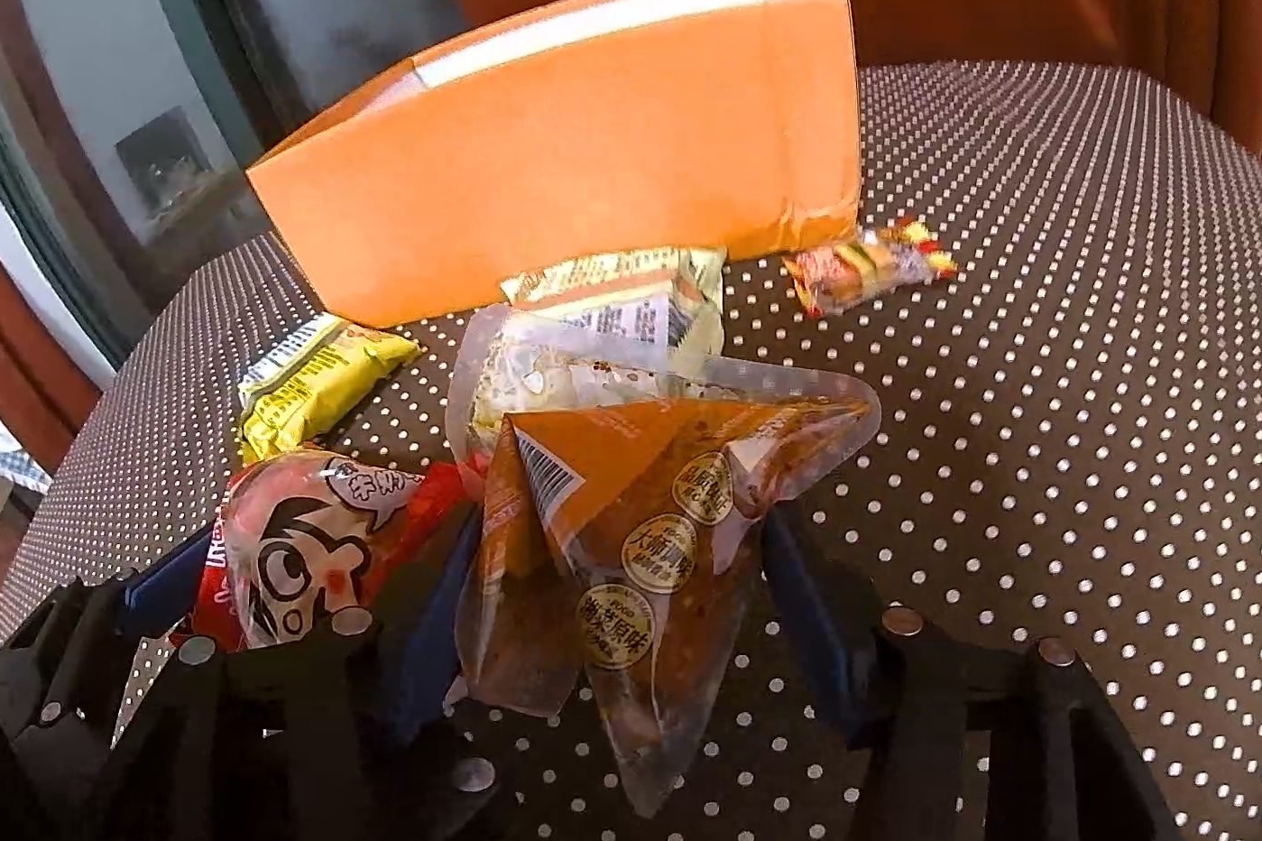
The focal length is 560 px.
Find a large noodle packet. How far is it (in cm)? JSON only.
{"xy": [618, 561], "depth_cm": 9.9}
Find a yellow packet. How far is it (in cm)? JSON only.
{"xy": [312, 377], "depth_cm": 23.6}
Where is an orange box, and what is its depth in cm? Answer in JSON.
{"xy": [677, 108], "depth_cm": 20.3}
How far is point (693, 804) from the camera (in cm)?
10.4
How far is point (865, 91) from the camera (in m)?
0.362
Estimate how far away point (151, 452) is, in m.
0.283
